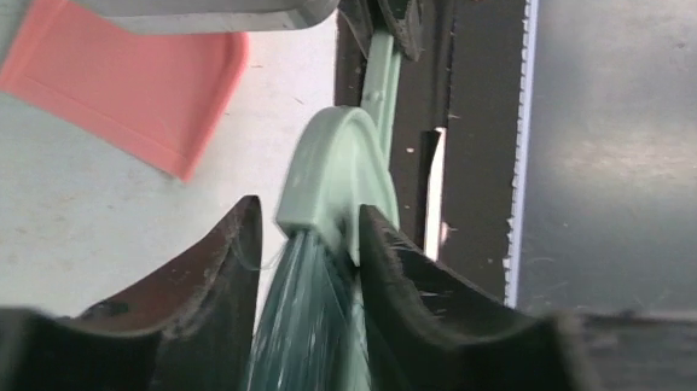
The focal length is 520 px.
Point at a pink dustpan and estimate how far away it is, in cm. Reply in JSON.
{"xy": [139, 87], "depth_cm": 36.5}
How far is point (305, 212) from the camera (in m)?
0.123
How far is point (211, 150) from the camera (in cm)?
37.8
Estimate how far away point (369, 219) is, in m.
0.122
